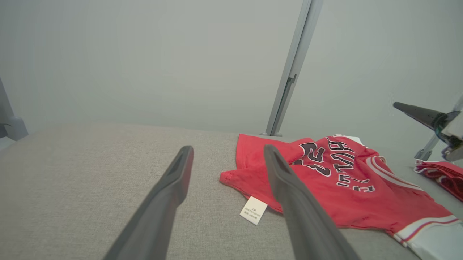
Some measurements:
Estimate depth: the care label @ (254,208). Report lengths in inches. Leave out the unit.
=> 9.3
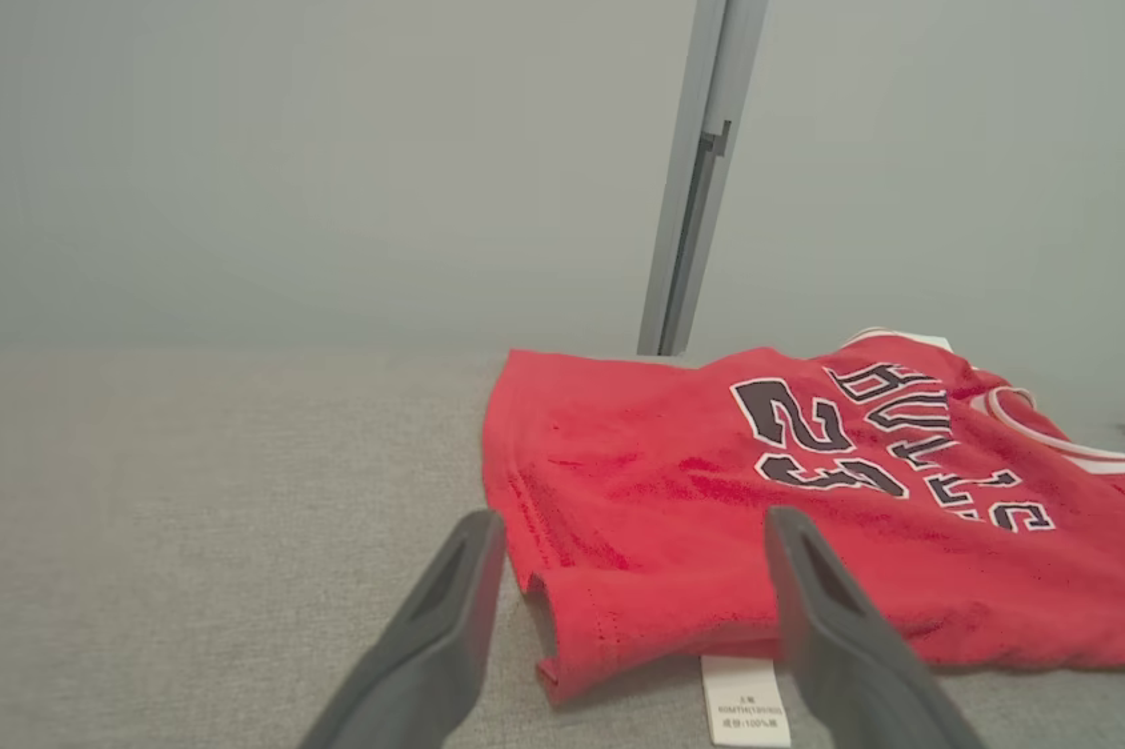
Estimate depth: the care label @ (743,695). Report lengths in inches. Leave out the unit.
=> 8.3
